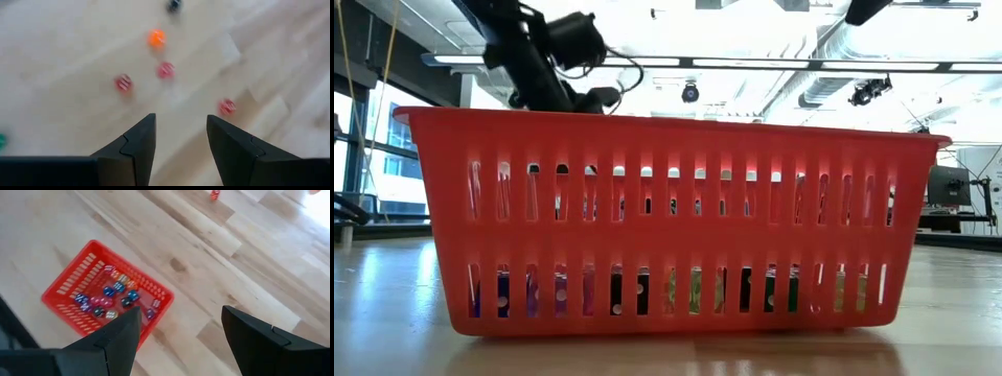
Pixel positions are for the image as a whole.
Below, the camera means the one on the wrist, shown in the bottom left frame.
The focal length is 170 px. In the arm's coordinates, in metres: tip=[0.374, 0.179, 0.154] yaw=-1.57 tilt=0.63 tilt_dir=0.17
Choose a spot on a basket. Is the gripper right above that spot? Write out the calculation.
Basket: at (67, 291)
Going straight down, the gripper lands at: (187, 321)
Gap right in the picture ≈ -0.182 m
Gap up in the picture ≈ 0.043 m
Picture right, in the arm's axes = (cos(yaw), sin(yaw)) = (cos(-1.57), sin(-1.57)) = (0.001, -1.000)
Picture up, in the arm's axes = (-sin(yaw), cos(yaw)) = (1.000, 0.001)
Move = gap right × picture right + gap up × picture up = -0.182 × (0.001, -1.000) + 0.043 × (1.000, 0.001) = (0.043, 0.182) m
Goal = tip + move = (0.374, 0.179) + (0.043, 0.182) = (0.417, 0.361) m
Distance to move = √(0.043² + 0.182²) = 0.187 m
Lined up (within 0.02 m)? 0.187 ≥ 0.02, so no
